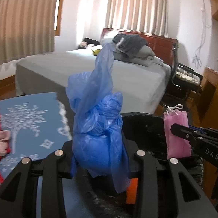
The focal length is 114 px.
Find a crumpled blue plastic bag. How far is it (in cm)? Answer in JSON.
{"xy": [99, 131], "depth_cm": 8.4}
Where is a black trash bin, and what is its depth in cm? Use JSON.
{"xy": [145, 129], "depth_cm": 34.5}
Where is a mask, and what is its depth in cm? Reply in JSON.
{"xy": [176, 146], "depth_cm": 14.0}
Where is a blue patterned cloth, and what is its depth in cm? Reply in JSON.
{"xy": [30, 123], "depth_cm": 28.7}
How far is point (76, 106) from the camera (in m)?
0.097
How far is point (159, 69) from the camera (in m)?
1.324
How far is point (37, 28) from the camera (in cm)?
153.2
